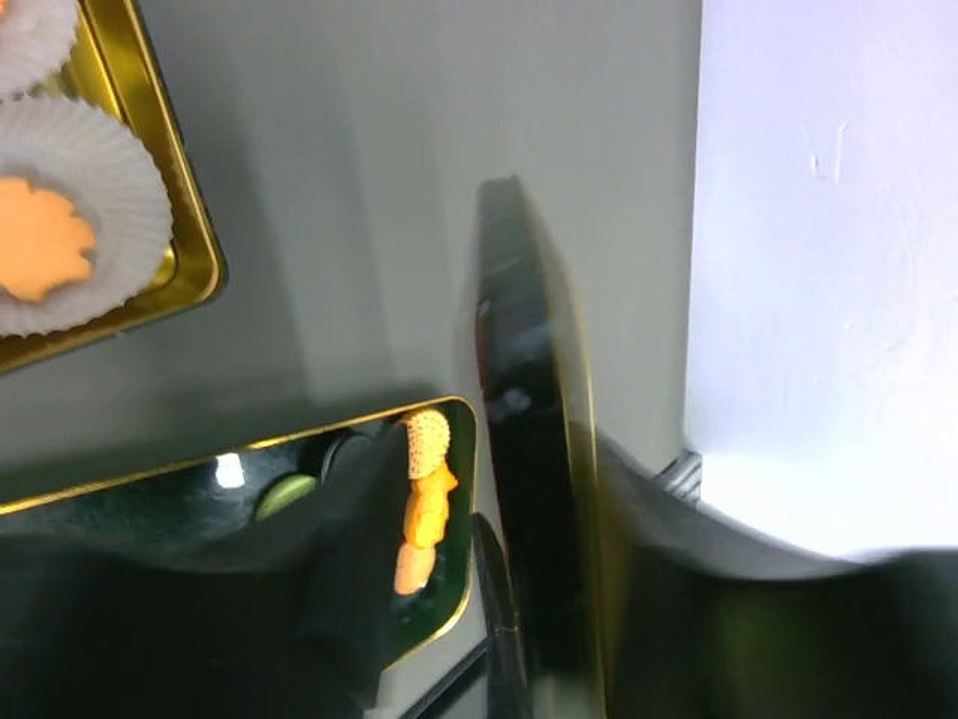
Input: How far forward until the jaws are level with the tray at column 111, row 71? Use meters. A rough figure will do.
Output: 0.14 meters
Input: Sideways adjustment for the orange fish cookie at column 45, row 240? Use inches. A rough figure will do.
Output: Left by 6 inches
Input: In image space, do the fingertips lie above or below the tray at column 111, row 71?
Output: Below
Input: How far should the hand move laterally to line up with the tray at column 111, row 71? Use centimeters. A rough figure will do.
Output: Left by 14 centimeters
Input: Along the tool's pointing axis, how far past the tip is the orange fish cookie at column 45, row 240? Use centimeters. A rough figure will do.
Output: 9 centimeters
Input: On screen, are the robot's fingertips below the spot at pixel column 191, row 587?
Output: No
